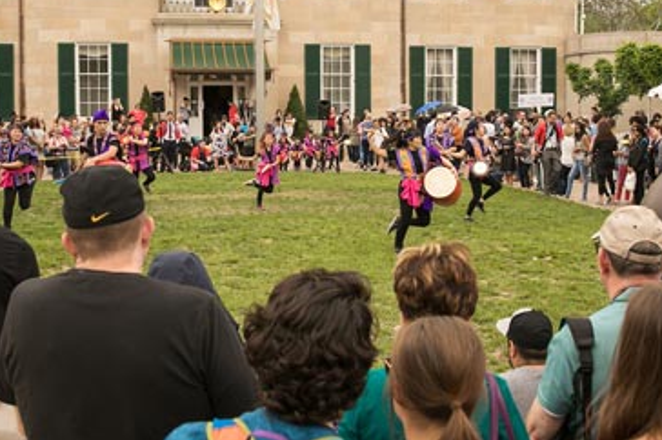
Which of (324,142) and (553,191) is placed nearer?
(553,191)

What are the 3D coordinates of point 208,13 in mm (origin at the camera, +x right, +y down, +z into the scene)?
(-4193, -7064, 32834)

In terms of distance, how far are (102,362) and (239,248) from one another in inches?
425

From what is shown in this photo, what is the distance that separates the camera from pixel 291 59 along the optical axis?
113 feet

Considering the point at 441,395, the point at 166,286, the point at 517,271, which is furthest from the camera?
the point at 517,271

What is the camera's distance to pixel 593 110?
115 ft

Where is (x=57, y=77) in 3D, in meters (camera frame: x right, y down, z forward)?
(-9.45, -4.94, 33.33)

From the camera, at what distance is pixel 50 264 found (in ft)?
40.1

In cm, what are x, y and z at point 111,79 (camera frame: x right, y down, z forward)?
(-758, -489, 3341)

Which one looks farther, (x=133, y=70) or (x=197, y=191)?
(x=133, y=70)

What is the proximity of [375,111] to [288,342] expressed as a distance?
108 ft

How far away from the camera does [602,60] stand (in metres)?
33.4

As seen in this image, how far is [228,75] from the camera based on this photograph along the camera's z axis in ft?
112

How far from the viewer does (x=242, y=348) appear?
2769 millimetres

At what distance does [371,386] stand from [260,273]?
28.6 feet

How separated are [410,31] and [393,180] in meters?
12.2

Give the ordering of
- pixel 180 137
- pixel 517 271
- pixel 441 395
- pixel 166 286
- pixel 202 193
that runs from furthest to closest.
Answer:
1. pixel 180 137
2. pixel 202 193
3. pixel 517 271
4. pixel 166 286
5. pixel 441 395

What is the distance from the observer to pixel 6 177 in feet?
49.0

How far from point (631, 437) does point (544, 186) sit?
20.9 m

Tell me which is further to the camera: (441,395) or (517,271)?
(517,271)

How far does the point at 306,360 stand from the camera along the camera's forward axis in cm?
208

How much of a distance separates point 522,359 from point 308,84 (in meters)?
31.3

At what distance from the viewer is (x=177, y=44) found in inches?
1300
